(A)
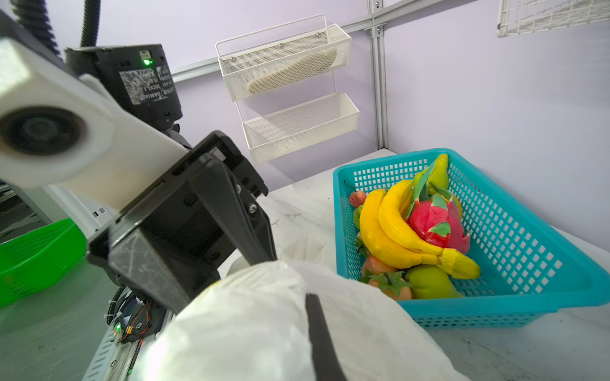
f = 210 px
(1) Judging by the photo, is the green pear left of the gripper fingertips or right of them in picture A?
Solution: right
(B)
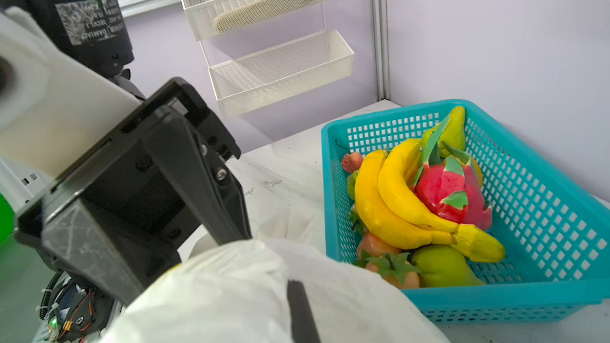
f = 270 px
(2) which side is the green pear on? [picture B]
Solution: right
